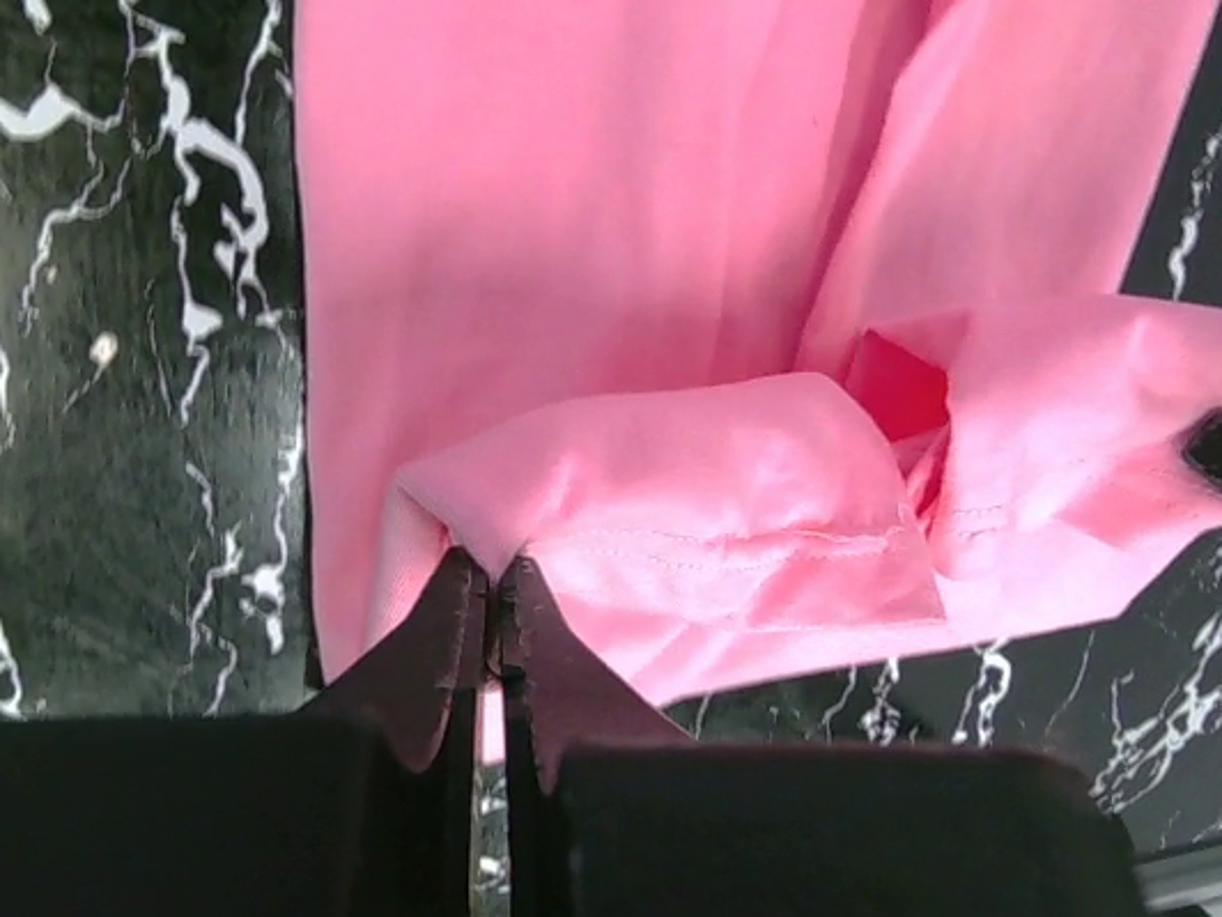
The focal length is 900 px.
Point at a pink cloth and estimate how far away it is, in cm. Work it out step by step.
Position in the image: (722, 210)
Edge pixels: (308, 297), (1122, 297)
Size in the image = 1122 - 308 = 814 px
True size: about 17.2 cm
Distance from the camera = focal length * true size / size in the image = 900 * 17.2 / 814 = 19.0 cm
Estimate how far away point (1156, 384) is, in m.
0.180
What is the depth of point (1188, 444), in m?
0.186
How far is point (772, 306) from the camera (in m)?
0.227
